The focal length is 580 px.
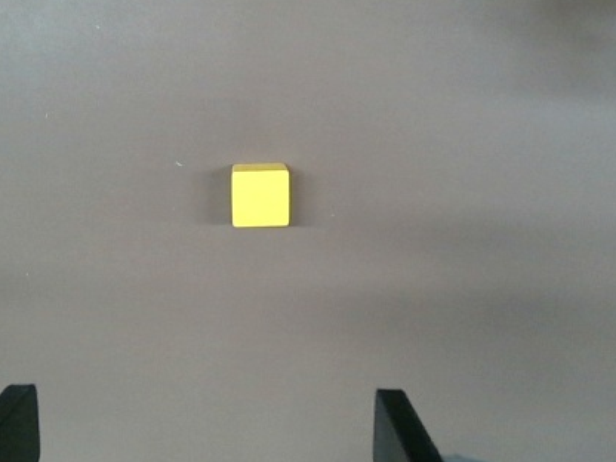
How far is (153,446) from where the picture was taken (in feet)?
1.980

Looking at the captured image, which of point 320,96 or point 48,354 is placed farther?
point 48,354

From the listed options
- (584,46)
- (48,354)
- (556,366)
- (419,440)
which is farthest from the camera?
(556,366)

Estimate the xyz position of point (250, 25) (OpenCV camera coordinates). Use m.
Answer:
(-0.051, -0.185, 0.503)

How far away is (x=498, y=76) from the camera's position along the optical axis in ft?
1.749

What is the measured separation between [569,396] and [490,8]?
1.298ft

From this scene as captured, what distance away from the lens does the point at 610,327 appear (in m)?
0.607

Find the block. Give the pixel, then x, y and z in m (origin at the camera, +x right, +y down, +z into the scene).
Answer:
(261,196), at (-0.041, -0.031, 0.495)

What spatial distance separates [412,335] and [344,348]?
69 millimetres

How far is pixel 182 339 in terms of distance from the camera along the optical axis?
0.575m

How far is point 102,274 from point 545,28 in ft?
1.552

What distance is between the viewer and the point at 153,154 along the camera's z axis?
1.723ft

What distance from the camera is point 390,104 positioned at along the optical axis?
0.532 meters

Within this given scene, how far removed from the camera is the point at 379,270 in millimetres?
572

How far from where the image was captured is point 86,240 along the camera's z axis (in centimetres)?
54.1

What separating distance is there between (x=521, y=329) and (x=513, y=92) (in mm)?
234

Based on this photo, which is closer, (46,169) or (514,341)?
(46,169)

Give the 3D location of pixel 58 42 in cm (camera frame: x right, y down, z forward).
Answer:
(-22.7, -17.2, 49.1)
